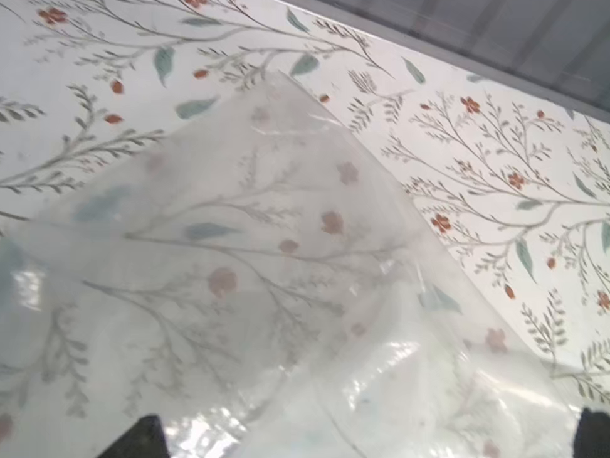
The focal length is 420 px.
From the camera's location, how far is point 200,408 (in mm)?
216

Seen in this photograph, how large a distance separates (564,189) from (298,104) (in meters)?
0.23

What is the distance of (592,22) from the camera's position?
0.35 meters

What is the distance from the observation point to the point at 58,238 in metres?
0.24

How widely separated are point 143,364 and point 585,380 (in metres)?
0.27

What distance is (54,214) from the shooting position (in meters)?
0.24

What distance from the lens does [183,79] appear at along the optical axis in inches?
11.66

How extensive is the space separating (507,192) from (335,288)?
0.548 ft

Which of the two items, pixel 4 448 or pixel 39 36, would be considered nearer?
pixel 4 448

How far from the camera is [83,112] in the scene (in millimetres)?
270

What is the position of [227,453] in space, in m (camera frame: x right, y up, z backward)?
(-0.033, -0.096, -0.210)

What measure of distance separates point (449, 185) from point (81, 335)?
0.24 meters

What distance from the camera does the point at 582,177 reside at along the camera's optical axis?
0.34 m

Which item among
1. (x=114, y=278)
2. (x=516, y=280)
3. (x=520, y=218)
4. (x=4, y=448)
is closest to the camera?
(x=4, y=448)

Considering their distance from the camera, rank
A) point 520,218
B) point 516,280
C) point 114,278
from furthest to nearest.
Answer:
point 520,218 > point 516,280 > point 114,278

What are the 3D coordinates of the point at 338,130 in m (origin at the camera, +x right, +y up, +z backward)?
(0.027, 0.068, -0.306)

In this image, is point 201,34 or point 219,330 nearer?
point 219,330

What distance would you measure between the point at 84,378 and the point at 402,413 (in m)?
0.16

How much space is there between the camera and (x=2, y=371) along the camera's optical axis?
0.687 ft

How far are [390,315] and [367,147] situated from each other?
117mm

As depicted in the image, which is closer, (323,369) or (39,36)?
(323,369)

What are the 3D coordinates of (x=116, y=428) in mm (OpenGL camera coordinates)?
(-80, -81, -207)

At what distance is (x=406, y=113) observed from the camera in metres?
0.33
